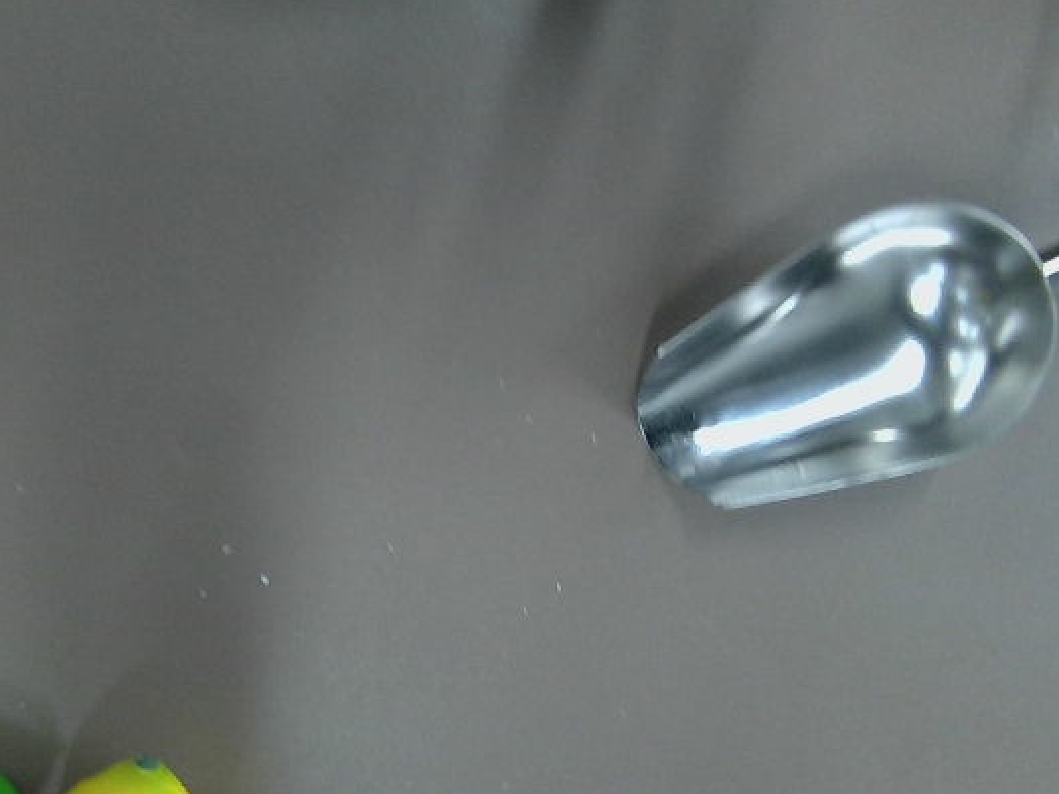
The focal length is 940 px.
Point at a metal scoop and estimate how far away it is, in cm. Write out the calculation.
Pixel: (857, 361)
Endpoints: (659, 462), (1046, 268)
Size in the image = sqrt((1046 - 659)^2 + (462 - 268)^2) = 433 px
True size: about 15.3 cm
Distance from the camera = focal length * true size / size in the image = 940 * 15.3 / 433 = 33.2 cm
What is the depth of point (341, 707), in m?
0.379
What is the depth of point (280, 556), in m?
0.370
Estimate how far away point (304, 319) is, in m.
0.361
